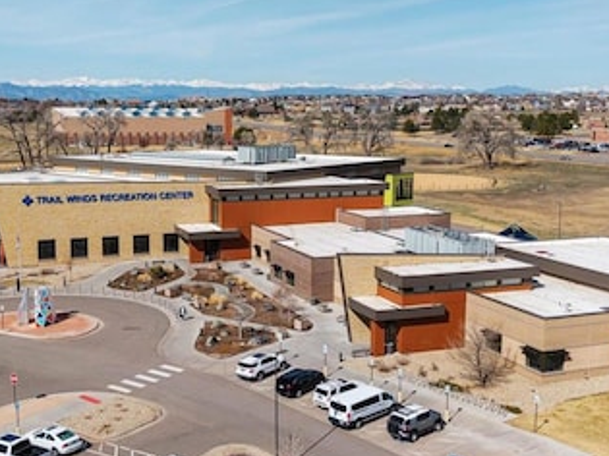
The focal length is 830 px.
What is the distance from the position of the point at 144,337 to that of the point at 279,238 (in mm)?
21522

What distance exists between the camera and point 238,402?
45.6 metres

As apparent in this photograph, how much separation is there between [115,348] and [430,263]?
75.9 ft

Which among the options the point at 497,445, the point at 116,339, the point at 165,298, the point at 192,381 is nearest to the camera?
the point at 497,445

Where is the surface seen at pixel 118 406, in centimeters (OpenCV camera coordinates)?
(-1022, 985, 4484)

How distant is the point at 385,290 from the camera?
57566mm

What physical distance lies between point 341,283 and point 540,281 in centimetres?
1467

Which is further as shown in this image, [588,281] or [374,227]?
[374,227]

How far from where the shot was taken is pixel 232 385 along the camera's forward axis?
48.4 meters

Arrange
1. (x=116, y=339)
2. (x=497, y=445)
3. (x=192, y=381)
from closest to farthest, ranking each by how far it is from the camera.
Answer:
(x=497, y=445), (x=192, y=381), (x=116, y=339)

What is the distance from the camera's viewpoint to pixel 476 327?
55.9m

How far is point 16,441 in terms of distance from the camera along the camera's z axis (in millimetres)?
37459

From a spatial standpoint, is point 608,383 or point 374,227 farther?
point 374,227

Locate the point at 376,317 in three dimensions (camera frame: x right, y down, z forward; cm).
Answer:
(456, 579, 5340)

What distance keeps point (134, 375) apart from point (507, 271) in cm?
2592

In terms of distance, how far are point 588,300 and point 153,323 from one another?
30.9 m

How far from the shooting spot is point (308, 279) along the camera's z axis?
6831 cm

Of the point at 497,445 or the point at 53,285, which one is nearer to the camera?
the point at 497,445

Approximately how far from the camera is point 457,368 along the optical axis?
2079 inches

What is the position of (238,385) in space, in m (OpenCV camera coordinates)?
(-3.89, 9.30, 48.45)

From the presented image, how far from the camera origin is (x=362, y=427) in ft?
139

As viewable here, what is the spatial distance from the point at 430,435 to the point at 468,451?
2.42 metres

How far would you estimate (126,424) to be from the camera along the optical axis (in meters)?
42.4
